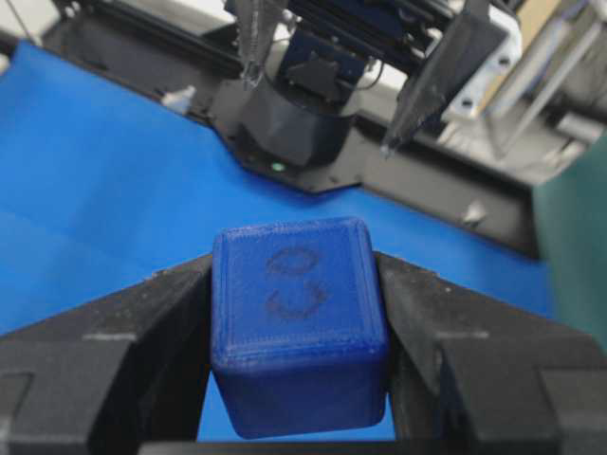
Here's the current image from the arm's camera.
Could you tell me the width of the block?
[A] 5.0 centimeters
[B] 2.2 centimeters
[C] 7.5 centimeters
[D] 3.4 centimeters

D

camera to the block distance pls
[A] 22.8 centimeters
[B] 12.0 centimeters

B

